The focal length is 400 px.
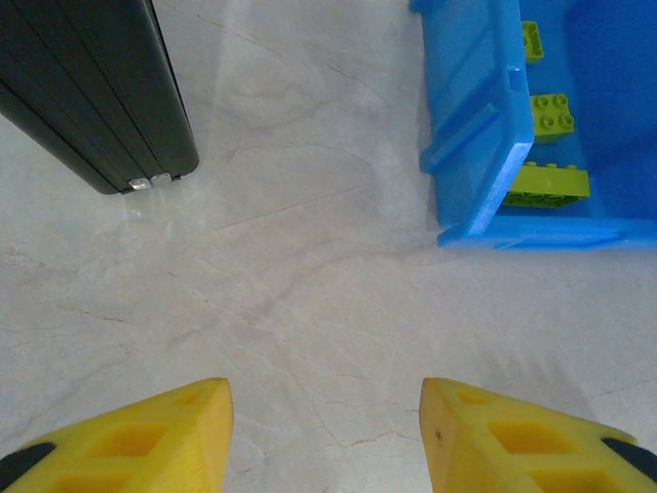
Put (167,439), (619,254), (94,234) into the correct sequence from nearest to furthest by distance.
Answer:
1. (167,439)
2. (94,234)
3. (619,254)

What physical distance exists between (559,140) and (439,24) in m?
0.13

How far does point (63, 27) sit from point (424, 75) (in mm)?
260

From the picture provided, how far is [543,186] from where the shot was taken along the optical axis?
272mm

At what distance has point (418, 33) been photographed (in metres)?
0.32

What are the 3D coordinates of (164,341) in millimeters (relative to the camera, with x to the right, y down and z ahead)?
(-98, 58, 248)

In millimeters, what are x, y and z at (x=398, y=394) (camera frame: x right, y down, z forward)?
(50, 97, 266)

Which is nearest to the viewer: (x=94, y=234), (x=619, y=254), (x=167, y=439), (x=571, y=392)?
(x=167, y=439)

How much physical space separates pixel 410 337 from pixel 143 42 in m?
0.23

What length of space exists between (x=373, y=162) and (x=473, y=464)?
9.81 inches

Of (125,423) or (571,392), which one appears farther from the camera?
(571,392)

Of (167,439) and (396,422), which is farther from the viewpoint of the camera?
(396,422)

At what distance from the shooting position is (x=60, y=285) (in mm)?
244

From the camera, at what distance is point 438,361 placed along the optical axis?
0.28m

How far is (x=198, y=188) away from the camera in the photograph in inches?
10.58

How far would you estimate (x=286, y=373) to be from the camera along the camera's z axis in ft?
0.84

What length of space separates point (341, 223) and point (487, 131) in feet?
0.36

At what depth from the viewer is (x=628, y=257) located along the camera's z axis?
1.030 feet

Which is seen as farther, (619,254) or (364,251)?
(619,254)

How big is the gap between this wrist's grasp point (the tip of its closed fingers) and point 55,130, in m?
0.15

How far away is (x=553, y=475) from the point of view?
0.06m

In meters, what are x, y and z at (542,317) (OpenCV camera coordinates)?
(0.161, 0.051, 0.293)

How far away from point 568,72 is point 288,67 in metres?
0.23

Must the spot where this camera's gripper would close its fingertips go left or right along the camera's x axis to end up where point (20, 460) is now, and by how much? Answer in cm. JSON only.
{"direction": "left", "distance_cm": 4.5}

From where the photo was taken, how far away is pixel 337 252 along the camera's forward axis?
0.907 feet

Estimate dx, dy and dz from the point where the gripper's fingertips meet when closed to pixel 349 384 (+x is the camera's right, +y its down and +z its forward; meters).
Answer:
(0.017, 0.054, 0.169)

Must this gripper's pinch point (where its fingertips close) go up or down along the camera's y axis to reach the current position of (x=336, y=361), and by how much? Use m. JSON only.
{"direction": "down", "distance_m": 0.039}
